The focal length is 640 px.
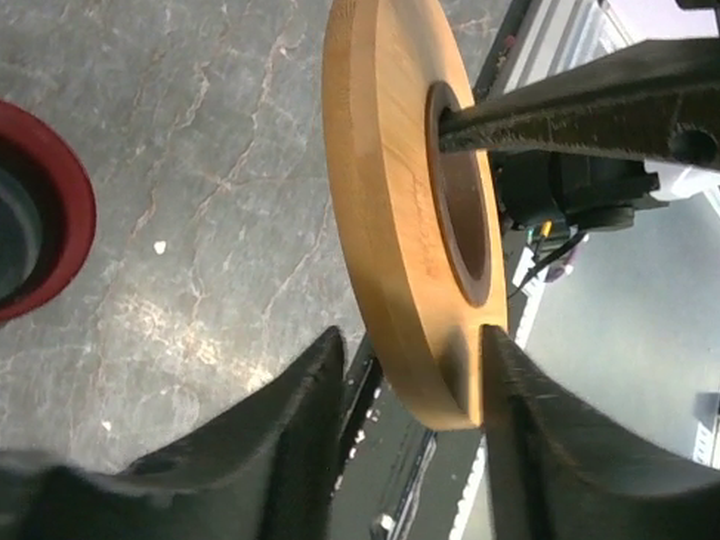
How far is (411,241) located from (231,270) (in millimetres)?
288

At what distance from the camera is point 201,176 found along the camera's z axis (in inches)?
15.29

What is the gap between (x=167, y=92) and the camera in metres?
0.380

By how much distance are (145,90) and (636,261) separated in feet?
1.761

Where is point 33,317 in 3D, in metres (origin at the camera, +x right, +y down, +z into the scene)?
(-0.160, 0.023, 0.329)

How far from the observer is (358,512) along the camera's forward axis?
1.429ft

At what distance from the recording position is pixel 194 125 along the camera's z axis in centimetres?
38.8

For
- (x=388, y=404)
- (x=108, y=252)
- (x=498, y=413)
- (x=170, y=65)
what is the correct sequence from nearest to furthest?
1. (x=498, y=413)
2. (x=108, y=252)
3. (x=170, y=65)
4. (x=388, y=404)

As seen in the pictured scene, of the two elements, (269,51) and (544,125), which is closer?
(544,125)

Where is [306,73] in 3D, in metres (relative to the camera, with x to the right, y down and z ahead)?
(-0.036, -0.135, 0.440)

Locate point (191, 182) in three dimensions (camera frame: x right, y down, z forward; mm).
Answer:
(-98, -52, 385)

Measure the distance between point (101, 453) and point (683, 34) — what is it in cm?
70.2

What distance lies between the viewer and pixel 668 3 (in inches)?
26.10

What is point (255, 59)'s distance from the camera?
0.417 metres

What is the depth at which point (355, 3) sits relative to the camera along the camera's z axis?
129mm

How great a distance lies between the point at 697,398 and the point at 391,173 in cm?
76.6

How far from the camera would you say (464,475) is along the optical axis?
49.3cm

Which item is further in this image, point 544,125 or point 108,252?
point 108,252

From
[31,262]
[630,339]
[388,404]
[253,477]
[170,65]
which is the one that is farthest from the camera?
[630,339]

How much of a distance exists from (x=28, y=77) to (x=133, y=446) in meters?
0.198

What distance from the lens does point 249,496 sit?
0.209 feet

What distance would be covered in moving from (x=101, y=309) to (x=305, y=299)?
12.6 cm
